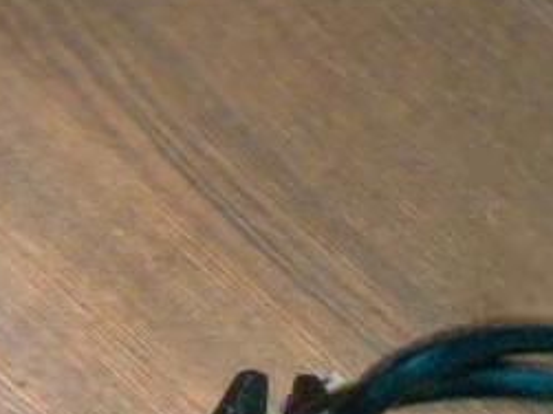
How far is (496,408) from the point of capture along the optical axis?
32.7cm

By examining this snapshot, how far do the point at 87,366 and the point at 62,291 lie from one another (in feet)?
0.106

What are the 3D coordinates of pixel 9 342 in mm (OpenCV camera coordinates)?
(-108, 55, 298)

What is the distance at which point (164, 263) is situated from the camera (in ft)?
1.007

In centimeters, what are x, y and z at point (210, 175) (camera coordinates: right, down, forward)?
(-2.8, -1.4, 31.0)

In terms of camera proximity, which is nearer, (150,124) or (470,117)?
(150,124)

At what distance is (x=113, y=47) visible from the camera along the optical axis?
30.6cm

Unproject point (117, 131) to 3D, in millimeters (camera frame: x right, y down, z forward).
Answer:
(-67, -33, 305)

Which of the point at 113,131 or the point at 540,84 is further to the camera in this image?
the point at 540,84

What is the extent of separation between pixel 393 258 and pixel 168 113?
0.387 feet

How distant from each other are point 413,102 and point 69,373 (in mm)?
189

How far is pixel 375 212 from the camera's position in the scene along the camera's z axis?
321 millimetres

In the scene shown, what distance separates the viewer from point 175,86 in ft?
1.013

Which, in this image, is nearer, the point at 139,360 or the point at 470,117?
the point at 139,360

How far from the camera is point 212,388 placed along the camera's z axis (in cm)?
30.9

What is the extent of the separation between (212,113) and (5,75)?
0.088 metres

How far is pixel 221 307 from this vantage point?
31.0cm

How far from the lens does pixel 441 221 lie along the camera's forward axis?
0.325 m

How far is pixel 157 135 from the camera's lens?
1.009ft

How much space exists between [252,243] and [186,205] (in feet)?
0.107
